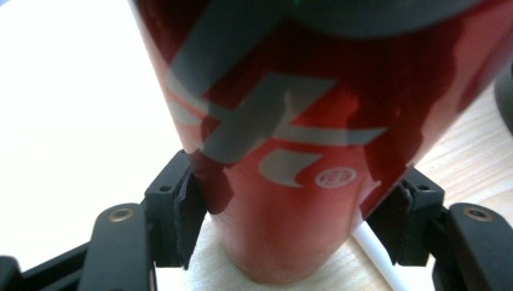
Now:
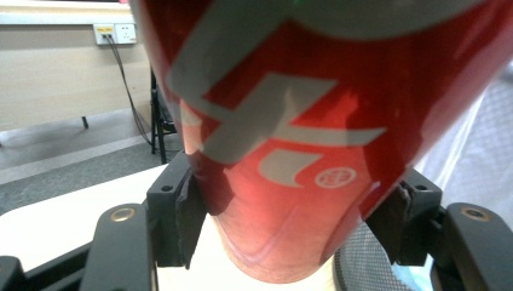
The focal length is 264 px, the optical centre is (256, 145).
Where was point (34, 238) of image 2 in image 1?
[52, 25]
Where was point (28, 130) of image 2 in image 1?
out of view
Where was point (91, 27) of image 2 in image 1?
out of view
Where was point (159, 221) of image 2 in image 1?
on the gripper
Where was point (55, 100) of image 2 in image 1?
out of view
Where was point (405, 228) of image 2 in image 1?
on the gripper
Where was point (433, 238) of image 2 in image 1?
on the gripper
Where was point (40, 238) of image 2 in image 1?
[59, 25]
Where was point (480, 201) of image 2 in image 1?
out of view
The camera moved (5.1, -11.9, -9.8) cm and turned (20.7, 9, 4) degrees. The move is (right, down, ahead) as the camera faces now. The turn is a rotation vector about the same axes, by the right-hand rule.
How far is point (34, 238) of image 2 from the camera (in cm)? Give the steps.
In image 1: (52, 25)
Lens distortion: small
Without the rotation = (52, 25) rotated by (-20.7, -9, -4) degrees = (-6, 135)
Disparity in y = 135 − 238 = -103 px
Pixels from centre = 135 − 145 = -10 px
Depth = (focal length × move down − pixels from centre × move ahead) ÷ disparity = (264 × (-11.9) − (-10) × (-9.8)) ÷ (-103) = (-3141.6 − 98) ÷ (-103) = -3239.6 ÷ (-103) = 31.5 cm
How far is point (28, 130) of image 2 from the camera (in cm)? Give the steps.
In image 1: out of view, so can't triangulate
Depth ≈ 155.7 cm
